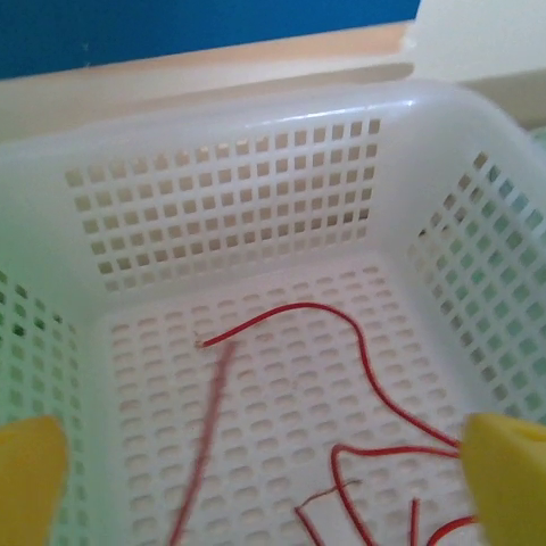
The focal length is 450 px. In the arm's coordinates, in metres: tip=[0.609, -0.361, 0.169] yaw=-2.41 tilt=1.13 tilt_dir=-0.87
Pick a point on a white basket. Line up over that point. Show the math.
White basket: pixel (83, 253)
Going straight down, the gripper lands at: (246, 538)
Error right in the picture ≈ -0.085 m
Error up in the picture ≈ 0.117 m
Picture right, in the arm's axes = (cos(yaw), sin(yaw)) = (cos(-2.41), sin(-2.41)) = (-0.744, -0.668)
Picture up, in the arm's axes = (-sin(yaw), cos(yaw)) = (0.668, -0.744)
Move = error right · picture right + error up · picture up = -0.085 · (-0.744, -0.668) + 0.117 · (0.668, -0.744) = (0.141, -0.030) m
Target = tip + move = (0.609, -0.361) + (0.141, -0.030) = (0.750, -0.391) m
Length of the move = √(0.141² + (-0.030)²) = 0.144 m
Lined up before moving (within 0.02 m)? 0.144 ≥ 0.02, so no
